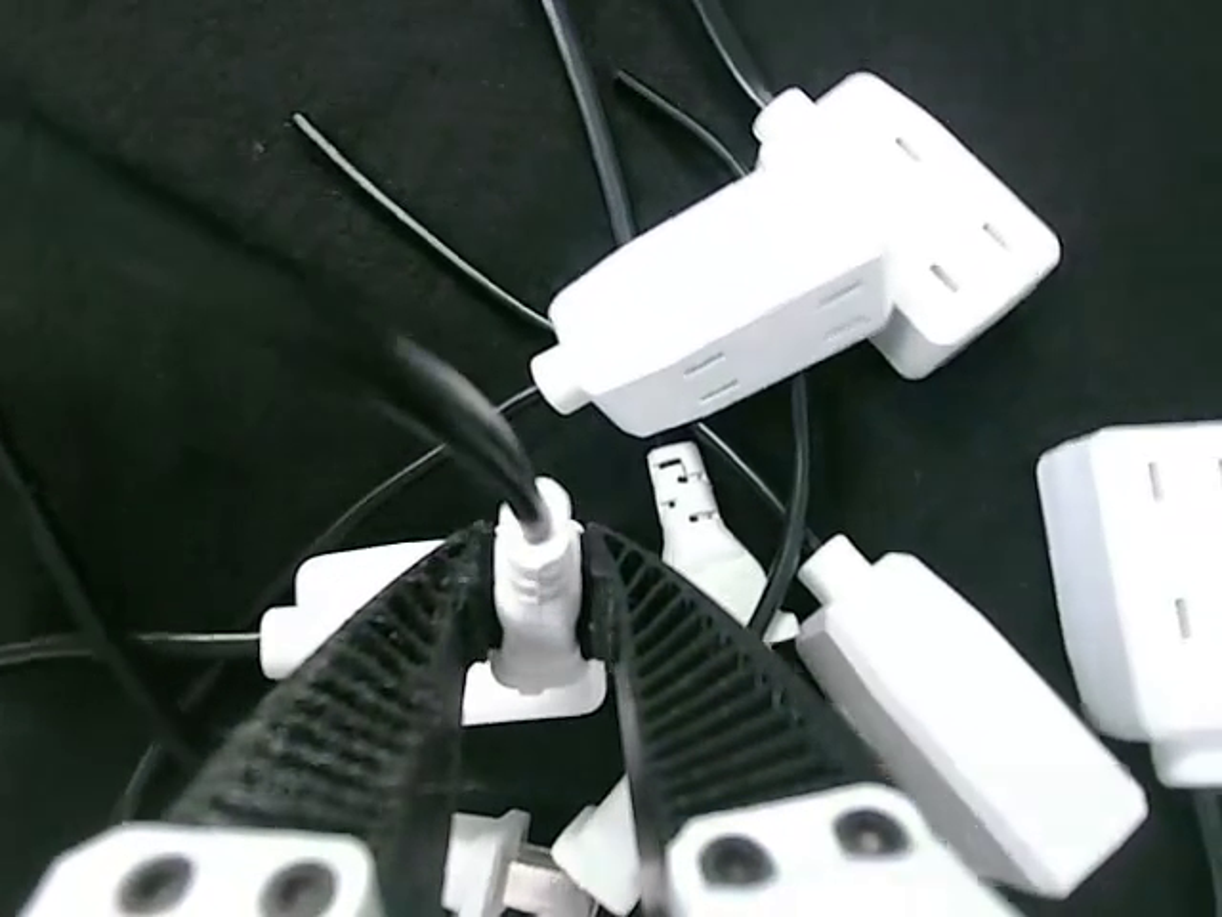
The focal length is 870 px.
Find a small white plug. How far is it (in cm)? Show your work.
Position in the image: (537, 577)
Endpoints: (495, 587), (581, 583)
Size in the image = sqrt((581 - 495)^2 + (587 - 583)^2) = 86 px
Physical size ≈ 1.2 cm
Distance = focal length * physical size / size in the image = 870 * 1.2 / 86 = 12.1 cm
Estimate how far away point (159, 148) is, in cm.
17.0
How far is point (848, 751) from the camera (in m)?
0.088
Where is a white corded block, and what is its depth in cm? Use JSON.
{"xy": [969, 730], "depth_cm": 12.6}
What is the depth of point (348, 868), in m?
0.071
